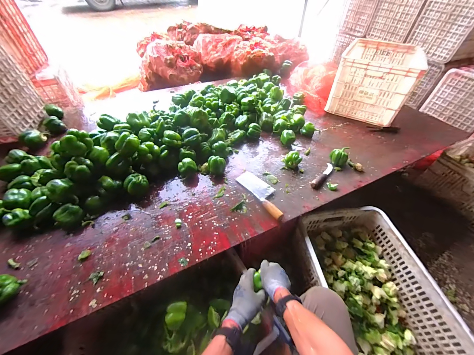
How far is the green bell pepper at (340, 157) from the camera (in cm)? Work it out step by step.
Edge pixels: (341, 148), (341, 168)
True size across the line of sight ~ 8.5 cm
Size in pixels = 168 - 148 = 20 px
Focal length ~ 200 px
Distance = focal length * true size / size in pixels = 200 * 8.5 / 20 = 85.0 cm
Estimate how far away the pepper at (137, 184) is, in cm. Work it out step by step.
Edge pixels: (123, 184), (149, 184)
True size across the line of sight ~ 10.0 cm
Size in pixels = 149 - 123 = 26 px
Distance = focal length * true size / size in pixels = 200 * 10.0 / 26 = 76.9 cm
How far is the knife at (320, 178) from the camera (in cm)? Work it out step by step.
Edge pixels: (332, 164), (312, 188)
True size across the line of sight ~ 12.8 cm
Size in pixels = sqrt((332 - 312)**2 + (188 - 164)**2) = 31 px
Distance = focal length * true size / size in pixels = 200 * 12.8 / 31 = 82.6 cm
